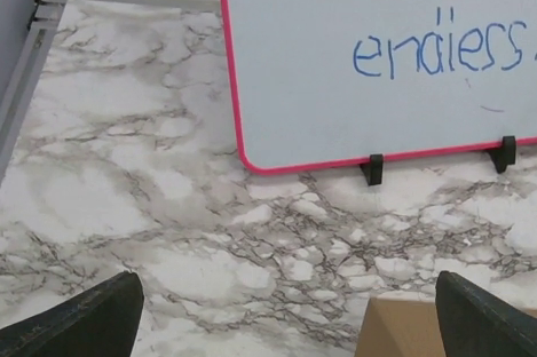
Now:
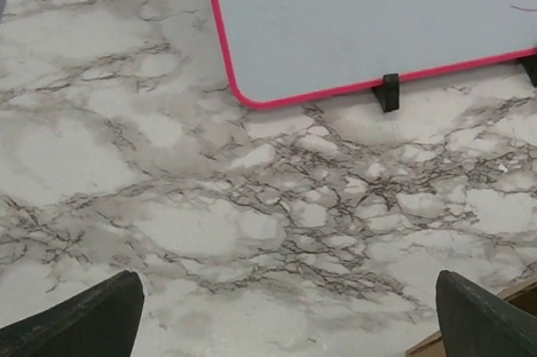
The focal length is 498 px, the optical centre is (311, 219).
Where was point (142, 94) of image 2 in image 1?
[159, 151]
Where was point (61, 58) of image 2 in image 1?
[90, 114]
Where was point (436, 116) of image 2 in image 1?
[413, 192]
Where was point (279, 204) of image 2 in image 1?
[272, 258]
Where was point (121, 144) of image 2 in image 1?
[137, 194]
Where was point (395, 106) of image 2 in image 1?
[378, 181]
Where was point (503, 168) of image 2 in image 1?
[467, 242]
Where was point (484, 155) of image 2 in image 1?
[452, 229]
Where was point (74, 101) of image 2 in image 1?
[99, 152]
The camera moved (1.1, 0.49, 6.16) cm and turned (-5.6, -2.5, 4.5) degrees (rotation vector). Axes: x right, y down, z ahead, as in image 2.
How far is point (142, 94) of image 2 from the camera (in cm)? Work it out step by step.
In image 1: (159, 151)
Lens distortion: small
Corrected for the turn = (159, 151) rotated by (5.6, 2.5, -4.5) degrees = (173, 113)
Shift in x = 173 - 142 = 31 px
Pixels from centre = 173 - 311 = -138 px
Depth = (focal length * move right - pixels from centre * move ahead) / shift = (498 * 1.1 - (-138) * 6.16) / 31 = (547.8 - (-850.08)) / 31 = 1397.88 / 31 = 45.1 cm
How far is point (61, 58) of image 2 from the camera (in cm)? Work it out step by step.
In image 1: (90, 114)
Lens distortion: small
Corrected for the turn = (90, 114) rotated by (5.6, 2.5, -4.5) degrees = (101, 82)
Shift in x = 101 - 61 = 40 px
Pixels from centre = 101 - 311 = -210 px
Depth = (focal length * move right - pixels from centre * move ahead) / shift = (498 * 1.1 - (-210) * 6.16) / 40 = (547.8 - (-1293.6)) / 40 = 1841.4 / 40 = 46.0 cm
